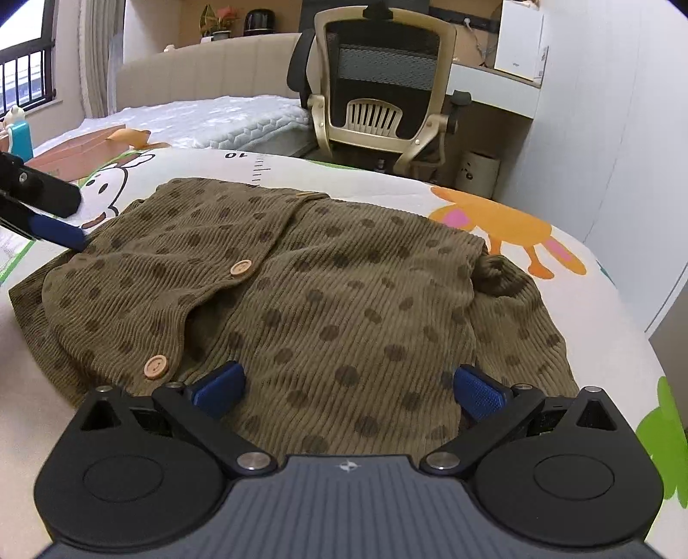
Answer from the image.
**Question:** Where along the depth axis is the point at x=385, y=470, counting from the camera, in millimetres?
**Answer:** Roughly 53 mm.

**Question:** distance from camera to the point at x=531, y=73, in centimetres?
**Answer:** Roughly 105.1 cm.

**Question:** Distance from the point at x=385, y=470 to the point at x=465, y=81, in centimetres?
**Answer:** Roughly 148.3 cm.

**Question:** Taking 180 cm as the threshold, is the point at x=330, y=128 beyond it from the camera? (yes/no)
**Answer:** No.

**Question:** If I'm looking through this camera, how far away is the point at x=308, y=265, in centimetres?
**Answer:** Roughly 17.0 cm.

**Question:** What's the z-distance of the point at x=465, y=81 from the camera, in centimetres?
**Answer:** Roughly 108.4 cm.

